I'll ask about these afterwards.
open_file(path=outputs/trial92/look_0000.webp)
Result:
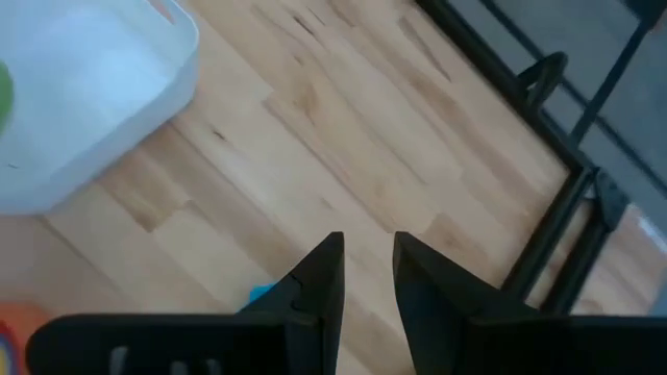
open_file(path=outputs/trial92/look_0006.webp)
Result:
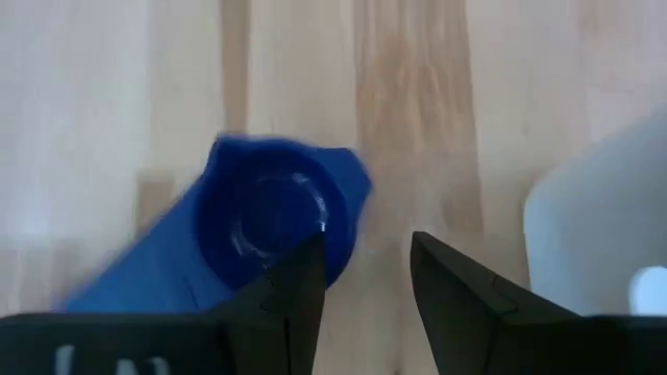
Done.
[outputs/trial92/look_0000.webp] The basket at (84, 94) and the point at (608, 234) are 0.588m apart.
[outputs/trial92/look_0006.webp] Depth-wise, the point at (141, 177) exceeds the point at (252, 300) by 0.065m.
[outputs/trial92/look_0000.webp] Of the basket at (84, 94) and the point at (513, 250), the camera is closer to the basket at (84, 94).
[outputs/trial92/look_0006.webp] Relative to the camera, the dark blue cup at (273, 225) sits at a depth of 0.113m.
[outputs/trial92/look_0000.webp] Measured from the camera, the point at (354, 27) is 0.397m away.
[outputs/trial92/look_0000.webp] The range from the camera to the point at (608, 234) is 0.417m.
